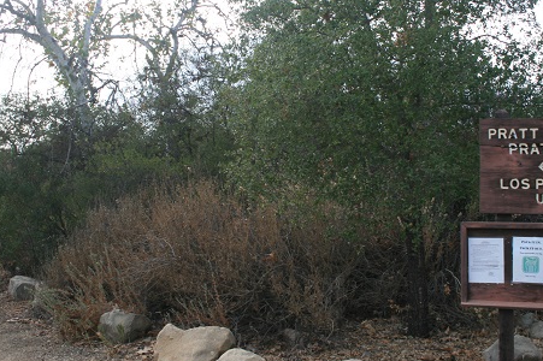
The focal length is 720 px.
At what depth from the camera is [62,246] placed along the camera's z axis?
11799mm

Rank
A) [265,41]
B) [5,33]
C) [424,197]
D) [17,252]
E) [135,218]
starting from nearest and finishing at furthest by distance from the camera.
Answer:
[424,197] → [265,41] → [135,218] → [17,252] → [5,33]

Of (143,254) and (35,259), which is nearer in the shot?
(143,254)

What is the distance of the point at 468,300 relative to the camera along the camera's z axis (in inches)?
206

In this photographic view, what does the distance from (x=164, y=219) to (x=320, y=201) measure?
2.61 meters

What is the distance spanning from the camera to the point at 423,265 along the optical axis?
8.09 m

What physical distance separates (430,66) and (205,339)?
3.41 metres

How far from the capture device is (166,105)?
51.2 ft

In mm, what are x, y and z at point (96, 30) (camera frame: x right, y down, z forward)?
(-4705, -4042, 19464)

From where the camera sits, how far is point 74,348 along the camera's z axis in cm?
831

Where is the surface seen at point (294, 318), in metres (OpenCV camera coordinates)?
(0.26, 1.56, 8.22)

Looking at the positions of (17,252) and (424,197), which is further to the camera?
(17,252)

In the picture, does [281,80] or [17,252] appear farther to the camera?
[17,252]

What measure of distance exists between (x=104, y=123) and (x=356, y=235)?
9.35 m

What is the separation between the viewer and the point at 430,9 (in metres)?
8.03

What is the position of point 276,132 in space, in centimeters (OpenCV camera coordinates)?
(5, -49, 740)

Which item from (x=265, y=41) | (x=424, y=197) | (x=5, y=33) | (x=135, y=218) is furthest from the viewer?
(x=5, y=33)

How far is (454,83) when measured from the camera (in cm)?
695

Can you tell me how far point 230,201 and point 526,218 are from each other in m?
3.95

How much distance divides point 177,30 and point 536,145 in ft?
50.5

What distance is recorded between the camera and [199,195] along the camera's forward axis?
1011cm

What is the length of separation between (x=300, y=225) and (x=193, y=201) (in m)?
2.13

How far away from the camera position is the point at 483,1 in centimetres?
993
